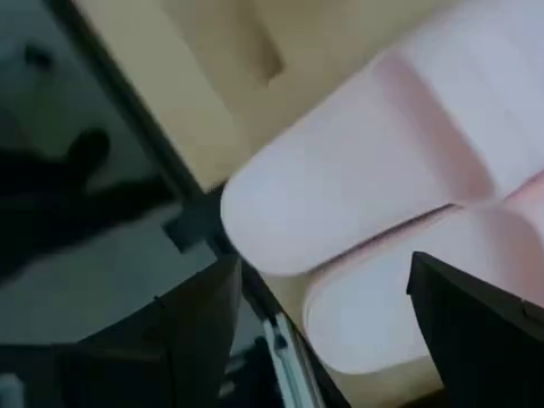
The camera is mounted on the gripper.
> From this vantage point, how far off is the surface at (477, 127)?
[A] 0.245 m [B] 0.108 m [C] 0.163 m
[C] 0.163 m
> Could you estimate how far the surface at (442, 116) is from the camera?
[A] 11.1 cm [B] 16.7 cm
[B] 16.7 cm
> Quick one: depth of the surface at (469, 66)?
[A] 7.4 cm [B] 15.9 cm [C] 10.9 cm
[B] 15.9 cm
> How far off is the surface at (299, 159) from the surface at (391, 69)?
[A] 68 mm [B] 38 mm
[A] 68 mm
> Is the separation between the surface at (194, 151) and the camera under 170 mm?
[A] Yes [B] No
[B] No
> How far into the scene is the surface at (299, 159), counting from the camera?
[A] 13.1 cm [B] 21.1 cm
[B] 21.1 cm
